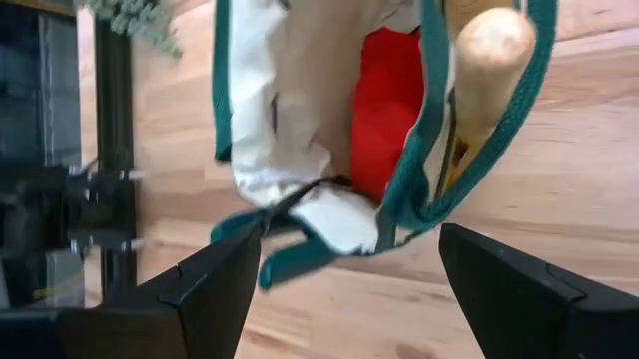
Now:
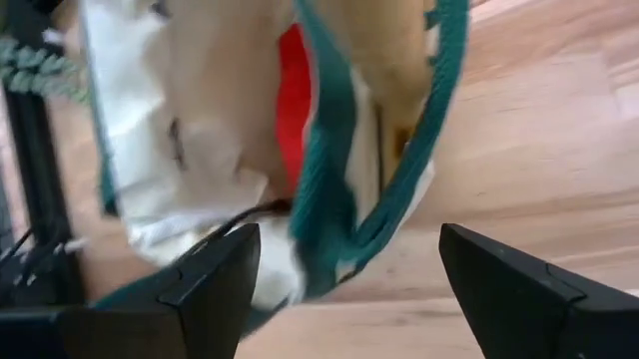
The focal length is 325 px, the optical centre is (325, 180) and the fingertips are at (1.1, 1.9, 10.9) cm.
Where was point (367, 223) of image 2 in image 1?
[432, 207]
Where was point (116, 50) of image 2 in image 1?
[247, 31]
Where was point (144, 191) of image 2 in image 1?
[249, 147]
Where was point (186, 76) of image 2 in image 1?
[290, 59]
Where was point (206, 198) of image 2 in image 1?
[284, 162]
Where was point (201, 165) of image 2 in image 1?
[285, 134]
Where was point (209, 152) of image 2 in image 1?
[292, 124]
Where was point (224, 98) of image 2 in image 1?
[312, 82]
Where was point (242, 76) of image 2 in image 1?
[328, 65]
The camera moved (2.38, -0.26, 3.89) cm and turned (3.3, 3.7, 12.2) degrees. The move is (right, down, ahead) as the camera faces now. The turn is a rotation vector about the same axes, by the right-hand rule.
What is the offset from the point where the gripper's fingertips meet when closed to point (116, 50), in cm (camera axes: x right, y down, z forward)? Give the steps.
Same point in image 1: (247, 31)
Lens distortion: small
Corrected for the turn = (247, 31) rotated by (-3.3, -3.7, -12.2) degrees = (199, 72)
Parallax in x = 199 - 116 = 83 px
Pixels from centre = 199 - 325 = -126 px
Depth = (focal length * move right - pixels from centre * move ahead) / parallax = (325 * 2.38 - (-126) * 3.89) / 83 = (773.5 - (-490.14)) / 83 = 1263.64 / 83 = 15.2 cm
Right of the camera ≈ -9.9 cm
Down from the camera ≈ -6.2 cm
Offset = (right, down, depth) - fingertips = (-9.9, -6.2, 15.2) - (1.1, 1.9, 10.9) = (-11.0, -8.1, 4.3) cm
Would closing now pinch that exact spot? no
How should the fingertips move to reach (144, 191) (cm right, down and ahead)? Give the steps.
Same point in image 1: (249, 147)
Lens distortion: small
Corrected for the turn = (249, 147) rotated by (-3.3, -3.7, -12.2) degrees = (224, 185)
Parallax in x = 224 - 144 = 80 px
Pixels from centre = 224 - 325 = -101 px
Depth = (focal length * move right - pixels from centre * move ahead) / parallax = (325 * 2.38 - (-101) * 3.89) / 80 = (773.5 - (-392.89)) / 80 = 1166.39 / 80 = 14.6 cm
Right of the camera = (x - centre x) * depth / focal length = (144 - 325) * 14.6 / 325 = -8.1 cm
Down from the camera = (y - centre y) * depth / focal length = (191 - 180) * 14.6 / 325 = 0.5 cm
Offset = (right, down, depth) - fingertips = (-8.1, 0.5, 14.6) - (1.1, 1.9, 10.9) = (-9.2, -1.4, 3.7) cm
Would closing now pinch that exact spot? no
